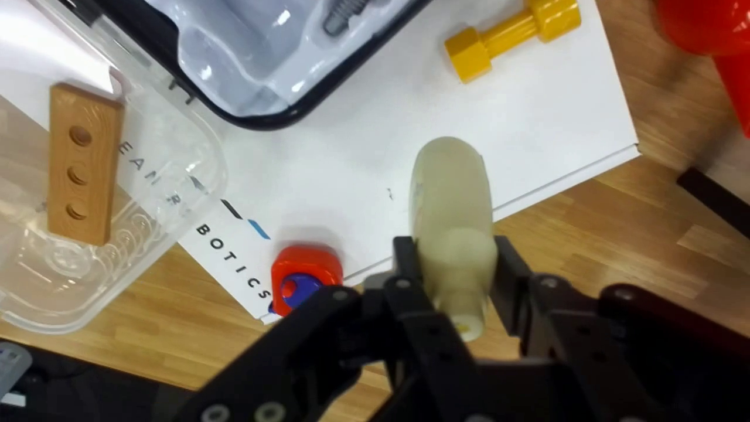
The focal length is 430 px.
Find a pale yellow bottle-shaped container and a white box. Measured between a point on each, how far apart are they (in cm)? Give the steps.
Pale yellow bottle-shaped container: at (451, 193), depth ≈ 17.1 cm
White box: at (351, 181), depth ≈ 30.6 cm
Offset across the image ≈ 4.9 cm
Depth offset = 30.6 - 17.1 = 13.5 cm
Total distance = √(offset across the image² + depth offset²) = √(4.9² + 13.5²) = 14.4 cm
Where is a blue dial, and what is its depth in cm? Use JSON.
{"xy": [304, 278], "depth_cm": 31.5}
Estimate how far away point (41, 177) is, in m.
0.305
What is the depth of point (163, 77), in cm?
23.5
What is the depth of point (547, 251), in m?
0.468
